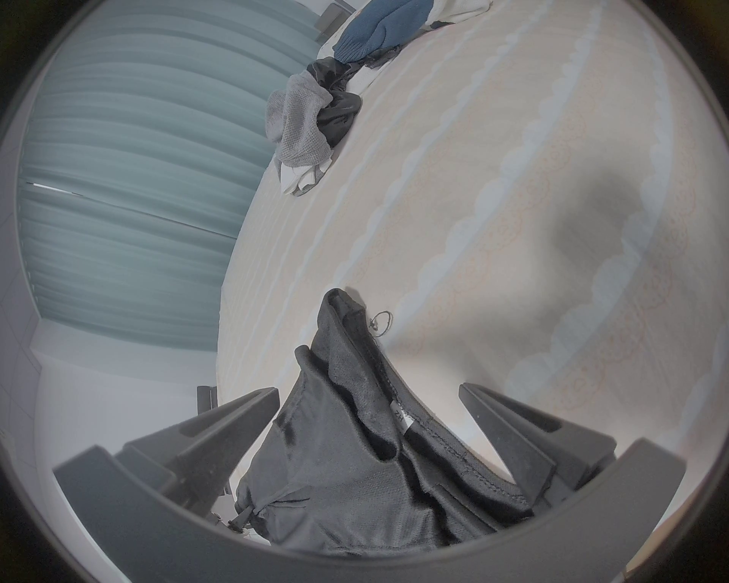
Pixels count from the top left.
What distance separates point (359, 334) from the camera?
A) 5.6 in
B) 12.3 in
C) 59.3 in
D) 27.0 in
A) 5.6 in
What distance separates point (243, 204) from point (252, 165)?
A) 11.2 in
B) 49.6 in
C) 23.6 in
A) 11.2 in
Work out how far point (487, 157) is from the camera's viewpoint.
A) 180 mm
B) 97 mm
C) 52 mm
B) 97 mm
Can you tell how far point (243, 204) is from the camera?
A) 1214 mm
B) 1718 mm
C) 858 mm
A) 1214 mm
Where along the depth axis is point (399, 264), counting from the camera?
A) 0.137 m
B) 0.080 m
A) 0.137 m
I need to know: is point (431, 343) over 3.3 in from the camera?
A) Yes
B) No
A) Yes
